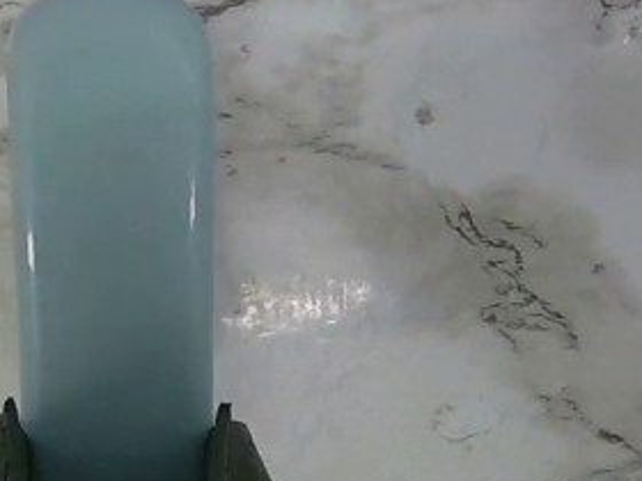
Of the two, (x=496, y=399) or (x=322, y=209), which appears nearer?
(x=322, y=209)

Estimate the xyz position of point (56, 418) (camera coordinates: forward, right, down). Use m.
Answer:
(0.122, -0.037, 0.025)

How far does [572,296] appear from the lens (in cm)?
18.8

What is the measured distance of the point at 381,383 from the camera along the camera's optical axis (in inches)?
7.27

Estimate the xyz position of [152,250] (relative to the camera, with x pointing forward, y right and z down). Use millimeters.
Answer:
(123, -23, 1)

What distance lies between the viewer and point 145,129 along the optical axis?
12.2cm

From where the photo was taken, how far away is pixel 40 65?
11.9 cm

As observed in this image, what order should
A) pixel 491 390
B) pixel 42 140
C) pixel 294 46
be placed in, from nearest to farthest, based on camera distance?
pixel 42 140, pixel 294 46, pixel 491 390

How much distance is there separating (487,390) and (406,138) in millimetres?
57

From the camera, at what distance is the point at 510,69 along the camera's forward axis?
16.9cm

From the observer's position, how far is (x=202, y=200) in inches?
4.97

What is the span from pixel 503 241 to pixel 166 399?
8.1 centimetres

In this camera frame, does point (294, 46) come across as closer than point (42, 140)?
No

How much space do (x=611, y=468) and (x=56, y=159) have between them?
0.471 ft

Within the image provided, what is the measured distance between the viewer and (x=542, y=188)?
0.178 metres

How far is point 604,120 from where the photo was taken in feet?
0.580

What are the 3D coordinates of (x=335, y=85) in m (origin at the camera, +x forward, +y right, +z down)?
(0.163, 0.002, -0.027)

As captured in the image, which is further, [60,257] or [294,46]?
[294,46]

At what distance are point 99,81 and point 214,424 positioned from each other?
0.053 metres

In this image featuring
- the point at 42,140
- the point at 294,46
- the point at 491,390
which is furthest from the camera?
the point at 491,390

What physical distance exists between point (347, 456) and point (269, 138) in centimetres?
7.0

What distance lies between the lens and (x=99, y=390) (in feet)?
0.404

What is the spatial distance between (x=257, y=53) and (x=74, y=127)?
47mm
